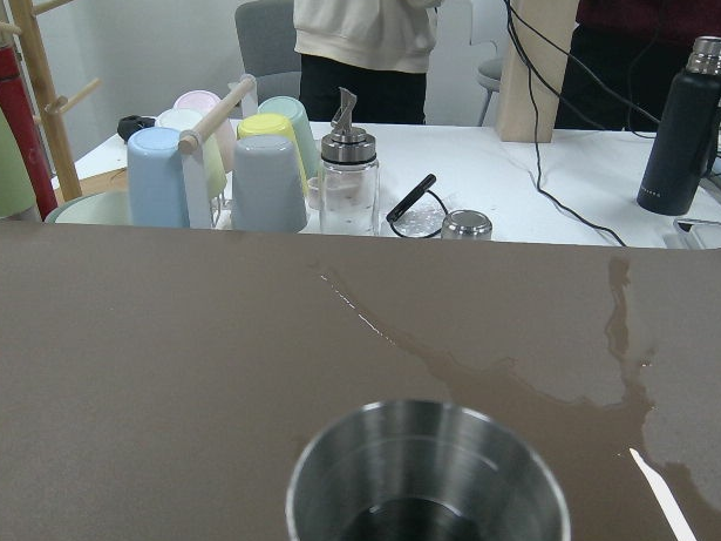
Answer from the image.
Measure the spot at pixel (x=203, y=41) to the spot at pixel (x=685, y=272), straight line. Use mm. 2131 mm
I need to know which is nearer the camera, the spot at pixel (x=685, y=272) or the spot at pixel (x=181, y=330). the spot at pixel (x=181, y=330)
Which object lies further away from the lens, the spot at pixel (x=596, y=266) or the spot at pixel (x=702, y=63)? the spot at pixel (x=702, y=63)
